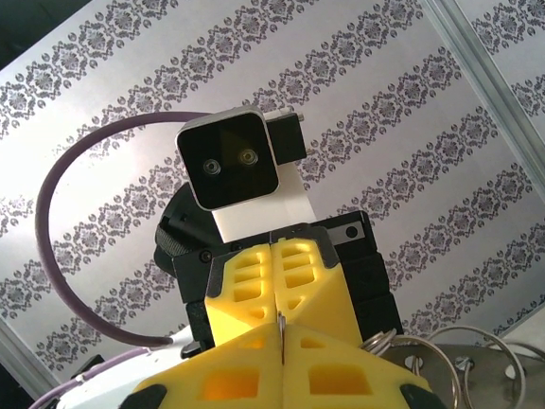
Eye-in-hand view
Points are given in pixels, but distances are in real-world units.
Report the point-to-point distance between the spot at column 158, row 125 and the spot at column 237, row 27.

9.0 in

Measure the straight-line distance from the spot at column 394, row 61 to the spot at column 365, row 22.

3.5 in

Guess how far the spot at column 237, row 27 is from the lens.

26.7 in

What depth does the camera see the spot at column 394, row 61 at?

27.4 in

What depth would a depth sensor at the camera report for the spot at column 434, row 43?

27.3 in

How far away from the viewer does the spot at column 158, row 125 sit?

27.3 in

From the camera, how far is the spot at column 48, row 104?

26.8 in

